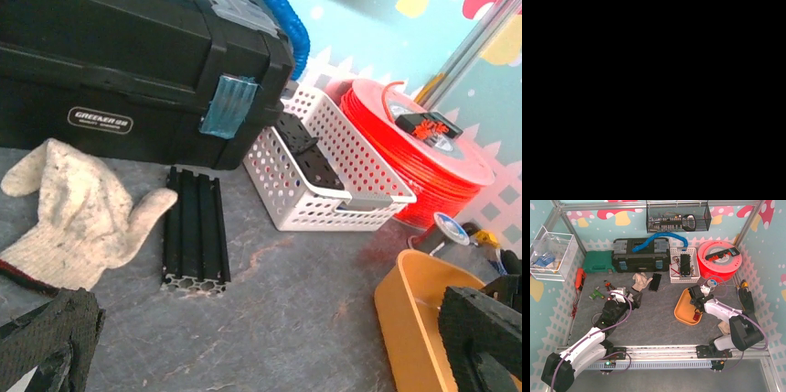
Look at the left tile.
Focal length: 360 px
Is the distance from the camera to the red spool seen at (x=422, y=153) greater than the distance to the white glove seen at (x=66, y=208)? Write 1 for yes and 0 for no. 1
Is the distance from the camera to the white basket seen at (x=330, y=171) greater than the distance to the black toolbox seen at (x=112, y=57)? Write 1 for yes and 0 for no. 1
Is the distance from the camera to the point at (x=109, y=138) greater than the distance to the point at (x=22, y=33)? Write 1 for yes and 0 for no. 1
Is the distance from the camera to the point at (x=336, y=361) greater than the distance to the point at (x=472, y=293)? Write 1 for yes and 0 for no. 1
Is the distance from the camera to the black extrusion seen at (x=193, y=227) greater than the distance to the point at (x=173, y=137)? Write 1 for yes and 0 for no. 0
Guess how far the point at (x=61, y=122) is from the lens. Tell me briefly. Somewhere near 35.6 centimeters.
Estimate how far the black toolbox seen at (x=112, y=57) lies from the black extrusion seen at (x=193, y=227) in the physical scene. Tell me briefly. Best guess: 17.6 centimeters.
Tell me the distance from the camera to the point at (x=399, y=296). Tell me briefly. Estimated at 37.5 centimeters.
